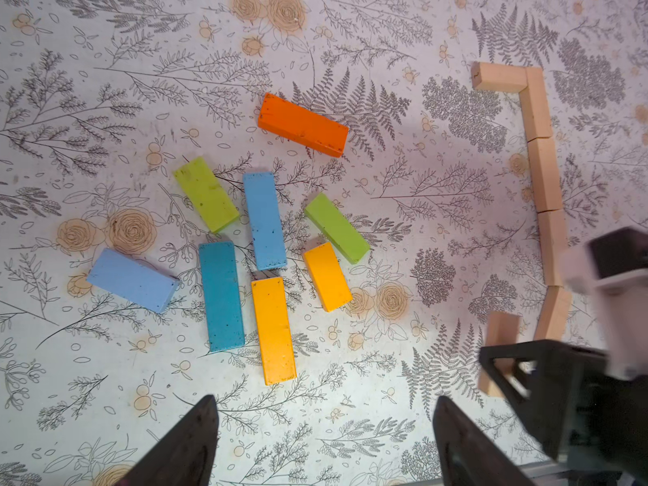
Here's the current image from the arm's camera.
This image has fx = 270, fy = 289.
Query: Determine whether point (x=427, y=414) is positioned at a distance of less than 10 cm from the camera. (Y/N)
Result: N
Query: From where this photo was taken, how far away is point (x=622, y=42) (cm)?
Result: Looks like 43.1 cm.
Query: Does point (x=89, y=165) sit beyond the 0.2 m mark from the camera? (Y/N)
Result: Y
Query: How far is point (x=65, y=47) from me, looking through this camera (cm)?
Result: Approximately 24.5 cm.
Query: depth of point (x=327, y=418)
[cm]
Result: About 26.4 cm.
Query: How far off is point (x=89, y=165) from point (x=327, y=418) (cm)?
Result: That's roughly 30.7 cm.
